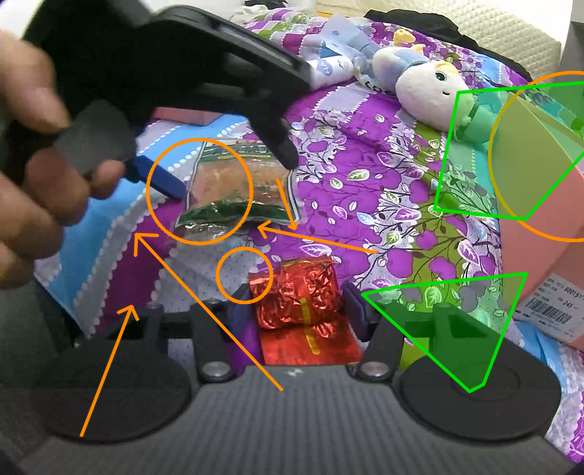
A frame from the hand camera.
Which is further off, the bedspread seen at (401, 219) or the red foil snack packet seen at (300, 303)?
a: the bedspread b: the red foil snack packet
a: the bedspread

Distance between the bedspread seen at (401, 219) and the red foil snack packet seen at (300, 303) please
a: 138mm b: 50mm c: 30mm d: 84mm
a: 138mm

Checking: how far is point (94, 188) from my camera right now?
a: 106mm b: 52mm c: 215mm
a: 106mm

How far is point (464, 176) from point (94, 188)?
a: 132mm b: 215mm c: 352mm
c: 352mm

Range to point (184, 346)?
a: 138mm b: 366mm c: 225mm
a: 138mm

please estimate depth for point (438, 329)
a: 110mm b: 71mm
b: 71mm

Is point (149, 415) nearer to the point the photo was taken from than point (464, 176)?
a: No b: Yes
b: Yes

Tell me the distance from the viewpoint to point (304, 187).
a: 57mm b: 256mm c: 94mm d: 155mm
b: 256mm

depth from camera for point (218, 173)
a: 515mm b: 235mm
b: 235mm

